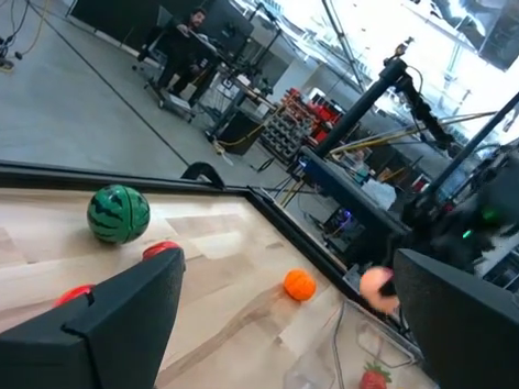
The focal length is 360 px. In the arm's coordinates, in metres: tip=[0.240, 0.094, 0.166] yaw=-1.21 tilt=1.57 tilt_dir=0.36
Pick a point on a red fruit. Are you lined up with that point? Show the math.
Red fruit: at (375, 378)
Going straight down, the gripper lands: below the image
Gap right in the image ≈ 0.279 m
Gap up in the image ≈ 0.229 m
Image right, in the arm's axes = (cos(yaw), sin(yaw)) = (cos(-1.21), sin(-1.21)) = (0.353, -0.936)
Image up, in the arm's axes = (-sin(yaw), cos(yaw)) = (0.936, 0.353)
Move = gap right · image right + gap up · image up = 0.279 · (0.353, -0.936) + 0.229 · (0.936, 0.353) = (0.313, -0.180) m
New position = tip + move = (0.240, 0.094) + (0.313, -0.180) = (0.553, -0.086) m
Length of the move = √(0.313² + (-0.180)²) = 0.361 m
Lined up (within 0.02 m)? 0.361 ≥ 0.02, so no
